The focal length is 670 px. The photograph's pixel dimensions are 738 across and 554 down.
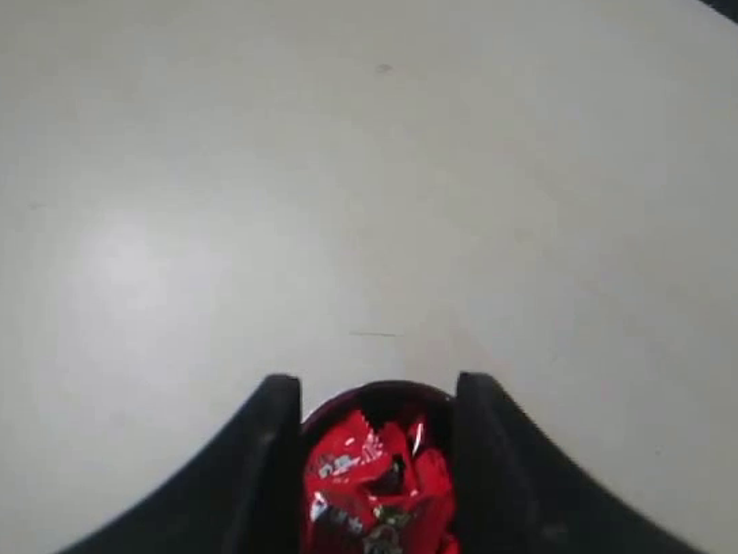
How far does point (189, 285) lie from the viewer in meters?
0.33

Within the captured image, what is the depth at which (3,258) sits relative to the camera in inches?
13.50

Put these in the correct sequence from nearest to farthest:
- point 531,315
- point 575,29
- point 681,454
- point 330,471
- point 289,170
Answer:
point 330,471, point 681,454, point 531,315, point 289,170, point 575,29

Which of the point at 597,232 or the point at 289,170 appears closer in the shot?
the point at 597,232

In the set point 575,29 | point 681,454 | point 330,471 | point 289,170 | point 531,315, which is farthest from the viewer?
point 575,29

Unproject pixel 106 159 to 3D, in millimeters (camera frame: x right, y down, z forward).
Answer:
(-148, -67, 380)

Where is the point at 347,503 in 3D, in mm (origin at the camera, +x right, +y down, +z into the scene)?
(-5, 58, 175)

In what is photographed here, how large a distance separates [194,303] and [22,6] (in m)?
0.30

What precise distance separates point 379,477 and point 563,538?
116 millimetres

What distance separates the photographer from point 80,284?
0.33 meters

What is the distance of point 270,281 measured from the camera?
326 mm

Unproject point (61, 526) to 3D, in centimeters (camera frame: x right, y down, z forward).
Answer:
(-11.8, 9.5, 26.7)

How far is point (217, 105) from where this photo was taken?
1.320 ft

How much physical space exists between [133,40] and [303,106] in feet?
0.45

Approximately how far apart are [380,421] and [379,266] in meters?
0.13

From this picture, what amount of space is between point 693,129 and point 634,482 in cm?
20.9

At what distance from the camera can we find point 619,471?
0.27 meters

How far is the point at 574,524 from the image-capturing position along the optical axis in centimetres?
7.3

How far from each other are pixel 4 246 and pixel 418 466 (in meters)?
0.26

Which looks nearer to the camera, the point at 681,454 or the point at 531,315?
the point at 681,454

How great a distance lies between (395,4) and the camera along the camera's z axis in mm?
454

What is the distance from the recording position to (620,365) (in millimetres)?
292

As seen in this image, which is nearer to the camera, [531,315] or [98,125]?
[531,315]
